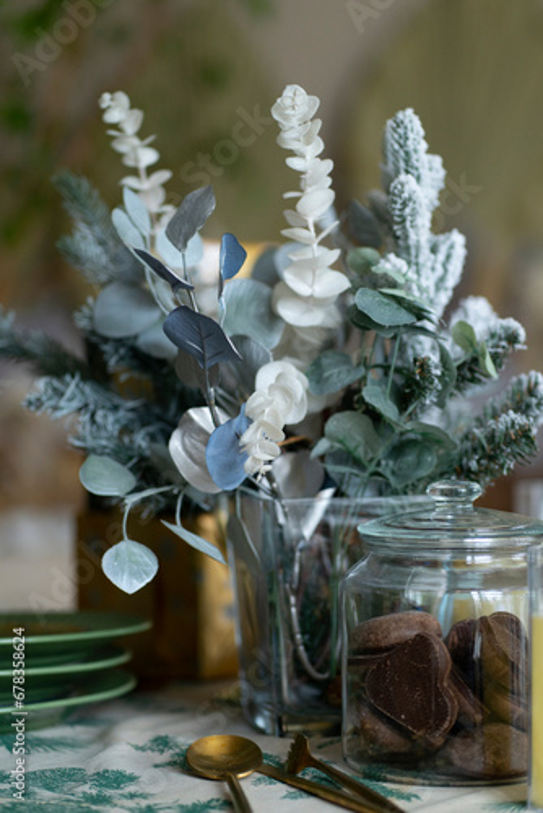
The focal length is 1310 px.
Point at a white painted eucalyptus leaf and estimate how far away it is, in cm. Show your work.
Position in the image: (194, 447)
Edges: (192, 408), (200, 490)
Span in the image = sqrt((200 - 192)**2 + (490 - 408)**2) = 82 px
Physical span ~ 5.8 cm
Depth = focal length * physical span / span in the image = 1310 * 5.8 / 82 = 92.7 cm
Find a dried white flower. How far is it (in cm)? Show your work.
Position in the image: (272, 413)
Edges: (251, 473), (288, 361)
Span in the image = sqrt((288 - 251)**2 + (473 - 361)**2) = 118 px
Physical span ~ 8.0 cm
Depth = focal length * physical span / span in the image = 1310 * 8.0 / 118 = 88.8 cm
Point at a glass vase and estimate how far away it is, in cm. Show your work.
Position in the image: (293, 604)
Edges: (283, 734), (303, 499)
Span in the image = sqrt((303 - 283)**2 + (734 - 499)**2) = 236 px
Physical span ~ 17.9 cm
Depth = focal length * physical span / span in the image = 1310 * 17.9 / 236 = 99.4 cm
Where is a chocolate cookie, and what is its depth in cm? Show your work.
Position in the image: (415, 688)
Edges: (402, 644), (433, 748)
Span in the image = sqrt((433 - 402)**2 + (748 - 644)**2) = 109 px
Physical span ~ 7.0 cm
Depth = focal length * physical span / span in the image = 1310 * 7.0 / 109 = 84.1 cm
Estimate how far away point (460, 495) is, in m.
0.886
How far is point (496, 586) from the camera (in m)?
0.877
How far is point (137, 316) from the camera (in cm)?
105.5
